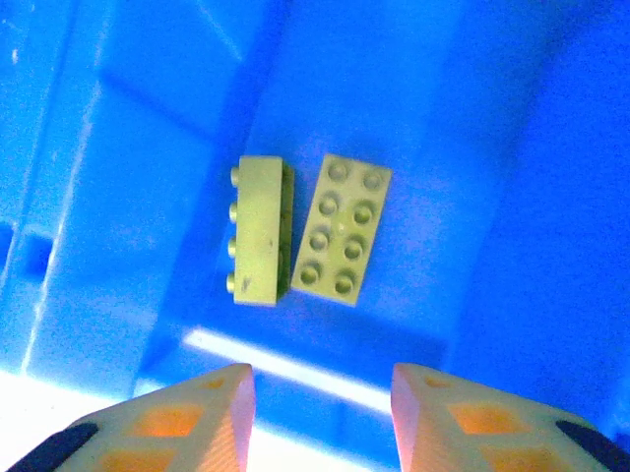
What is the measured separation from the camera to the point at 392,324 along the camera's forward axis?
191 millimetres

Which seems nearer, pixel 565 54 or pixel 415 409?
pixel 415 409

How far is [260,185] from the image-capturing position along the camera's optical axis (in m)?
0.166

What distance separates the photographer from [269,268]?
0.554ft

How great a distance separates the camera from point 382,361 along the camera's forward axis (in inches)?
7.57

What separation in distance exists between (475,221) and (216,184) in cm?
12.1

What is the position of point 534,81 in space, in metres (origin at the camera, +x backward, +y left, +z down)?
(-0.172, -0.098, -0.072)

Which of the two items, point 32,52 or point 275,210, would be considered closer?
point 32,52

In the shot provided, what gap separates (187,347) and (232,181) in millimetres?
84

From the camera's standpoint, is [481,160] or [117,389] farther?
[481,160]

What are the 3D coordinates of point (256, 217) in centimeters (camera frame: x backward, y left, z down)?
(-16.8, 2.6, -1.0)

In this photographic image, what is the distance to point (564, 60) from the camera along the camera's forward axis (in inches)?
6.19

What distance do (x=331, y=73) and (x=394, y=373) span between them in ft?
0.486

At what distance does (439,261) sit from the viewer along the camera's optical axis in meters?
0.186

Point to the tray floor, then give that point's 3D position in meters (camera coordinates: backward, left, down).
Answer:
[433, 118], at (-0.181, -0.055, -0.057)

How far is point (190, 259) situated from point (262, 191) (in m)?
0.043

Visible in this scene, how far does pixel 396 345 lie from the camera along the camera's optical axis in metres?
0.191

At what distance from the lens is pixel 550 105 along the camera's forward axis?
0.156 metres
